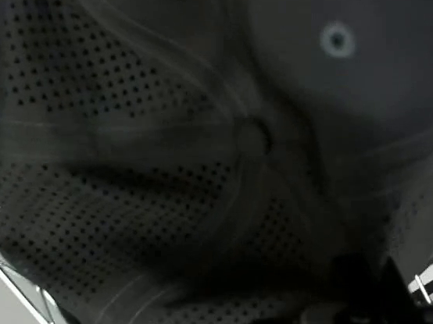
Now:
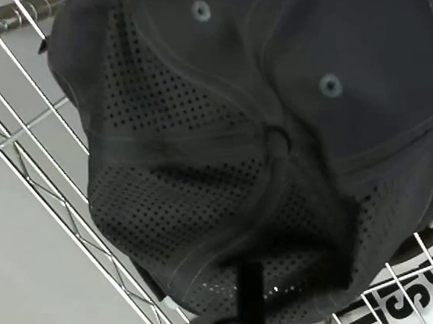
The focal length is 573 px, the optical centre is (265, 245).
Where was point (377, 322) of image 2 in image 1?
out of view
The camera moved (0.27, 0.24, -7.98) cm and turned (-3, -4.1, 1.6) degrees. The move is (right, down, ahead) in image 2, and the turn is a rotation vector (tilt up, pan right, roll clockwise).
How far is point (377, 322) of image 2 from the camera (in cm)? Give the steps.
Same point in image 1: out of view, so can't triangulate
Depth ≈ 73.5 cm
